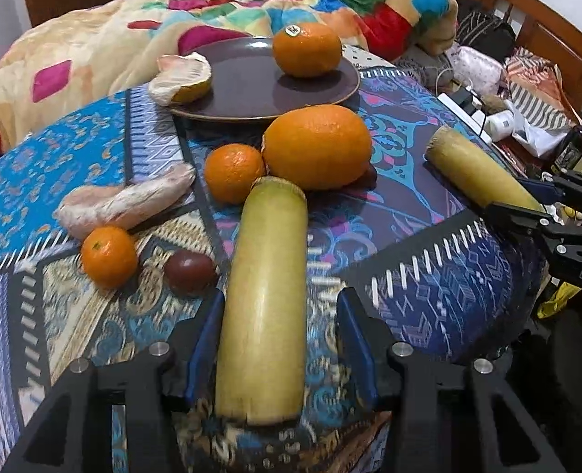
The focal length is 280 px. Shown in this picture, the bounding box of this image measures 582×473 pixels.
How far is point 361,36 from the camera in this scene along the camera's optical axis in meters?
0.488

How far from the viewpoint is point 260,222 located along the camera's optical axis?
129 mm

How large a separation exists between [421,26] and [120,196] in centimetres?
70.0

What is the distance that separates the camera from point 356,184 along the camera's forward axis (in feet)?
0.594

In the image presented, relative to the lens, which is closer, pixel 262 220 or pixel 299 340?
pixel 299 340

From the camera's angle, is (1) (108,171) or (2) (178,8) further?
(2) (178,8)

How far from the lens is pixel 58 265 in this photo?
134 millimetres

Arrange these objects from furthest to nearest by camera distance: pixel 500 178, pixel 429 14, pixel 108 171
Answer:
pixel 429 14
pixel 108 171
pixel 500 178

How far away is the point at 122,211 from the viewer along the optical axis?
0.445 feet

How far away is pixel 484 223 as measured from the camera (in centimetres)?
17.4

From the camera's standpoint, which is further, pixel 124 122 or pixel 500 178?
pixel 124 122

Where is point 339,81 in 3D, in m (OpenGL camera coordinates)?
(0.047, 0.145, -0.236)

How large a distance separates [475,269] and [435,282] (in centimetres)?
3.6

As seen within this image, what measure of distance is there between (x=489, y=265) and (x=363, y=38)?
559 mm

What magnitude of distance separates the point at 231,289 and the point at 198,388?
0.051 metres

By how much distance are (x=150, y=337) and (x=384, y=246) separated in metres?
0.135

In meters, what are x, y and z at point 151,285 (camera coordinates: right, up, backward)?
(-0.074, -0.027, -0.136)

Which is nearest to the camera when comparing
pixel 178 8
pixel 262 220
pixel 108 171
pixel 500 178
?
pixel 262 220

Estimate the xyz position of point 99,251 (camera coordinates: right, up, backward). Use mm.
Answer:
(-94, -8, -117)

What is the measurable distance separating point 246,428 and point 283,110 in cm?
21.6

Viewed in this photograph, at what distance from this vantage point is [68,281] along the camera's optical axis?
0.130 m

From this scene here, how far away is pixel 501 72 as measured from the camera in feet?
2.012

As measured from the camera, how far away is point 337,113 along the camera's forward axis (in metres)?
0.143
